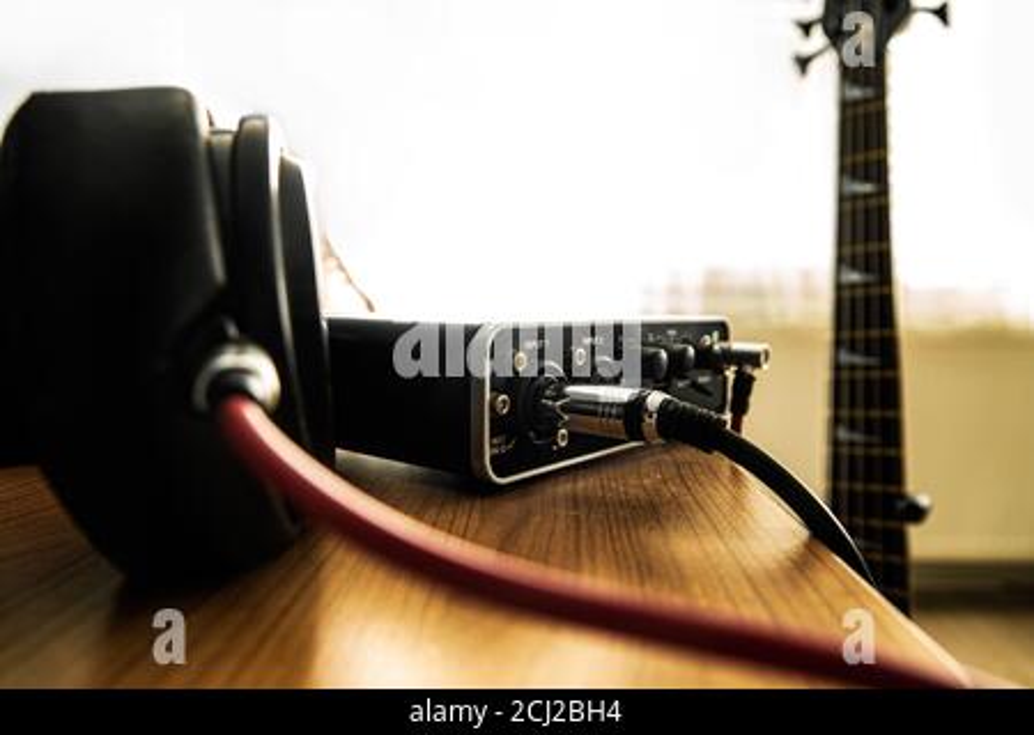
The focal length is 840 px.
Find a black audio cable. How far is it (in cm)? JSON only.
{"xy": [704, 437], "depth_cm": 30.1}
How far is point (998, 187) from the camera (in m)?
0.90
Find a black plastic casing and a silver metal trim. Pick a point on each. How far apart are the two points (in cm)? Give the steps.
Black plastic casing: pixel (472, 396), depth: about 32.2 cm
Silver metal trim: pixel (485, 403), depth: about 32.1 cm
Difference in the image plane: about 0.6 cm
Depth difference = 32.2 - 32.1 = 0.1 cm
Distance = sqrt(difference in the image plane^2 + depth difference^2) = sqrt(0.6^2 + 0.1^2) = 0.6 cm
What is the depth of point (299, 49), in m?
0.78
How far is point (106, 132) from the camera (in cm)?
22.6
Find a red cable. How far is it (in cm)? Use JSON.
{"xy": [529, 575], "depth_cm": 18.1}
